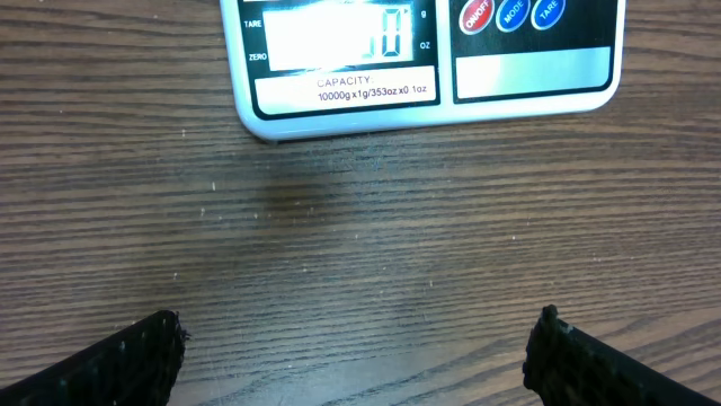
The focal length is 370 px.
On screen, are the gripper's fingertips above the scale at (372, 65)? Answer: No.
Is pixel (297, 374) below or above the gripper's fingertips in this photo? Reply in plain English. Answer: Pixel (297, 374) appears below the gripper's fingertips in the photo.
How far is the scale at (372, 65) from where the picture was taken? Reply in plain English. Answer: It's about 13.1 cm away.
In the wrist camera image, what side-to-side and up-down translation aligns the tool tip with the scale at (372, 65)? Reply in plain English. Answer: The move is 0.4 cm to the right and 5.9 cm up.
